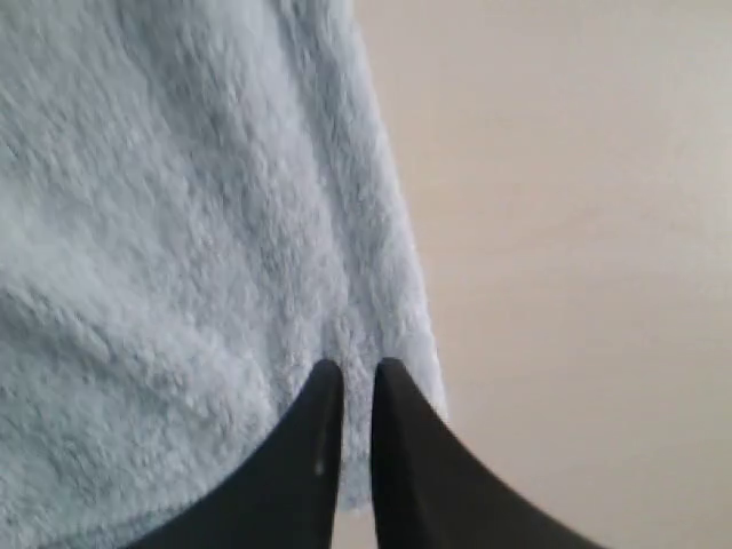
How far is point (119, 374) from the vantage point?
0.145 meters

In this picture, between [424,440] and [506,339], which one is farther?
[506,339]

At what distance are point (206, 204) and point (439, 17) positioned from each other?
80 mm

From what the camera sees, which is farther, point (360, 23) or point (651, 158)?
point (651, 158)

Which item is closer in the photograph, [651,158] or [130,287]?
[130,287]

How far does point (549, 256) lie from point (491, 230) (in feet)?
0.072

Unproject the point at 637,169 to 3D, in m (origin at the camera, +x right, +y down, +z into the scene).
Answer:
(0.086, -0.025, 0.179)

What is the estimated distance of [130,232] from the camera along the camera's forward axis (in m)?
0.144

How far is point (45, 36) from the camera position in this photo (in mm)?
131

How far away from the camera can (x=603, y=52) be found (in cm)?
16.9

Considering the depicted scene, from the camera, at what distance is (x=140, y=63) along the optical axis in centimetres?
13.8

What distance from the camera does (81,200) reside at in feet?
0.459

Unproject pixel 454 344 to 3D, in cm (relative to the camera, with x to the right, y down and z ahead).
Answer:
(2.8, 2.9, 17.3)

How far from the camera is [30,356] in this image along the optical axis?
0.141 metres

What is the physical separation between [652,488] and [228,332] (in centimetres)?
15.9

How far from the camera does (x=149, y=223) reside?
0.144 m

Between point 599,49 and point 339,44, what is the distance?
79 mm

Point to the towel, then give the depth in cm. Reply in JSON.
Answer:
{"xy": [173, 229], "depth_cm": 14.6}
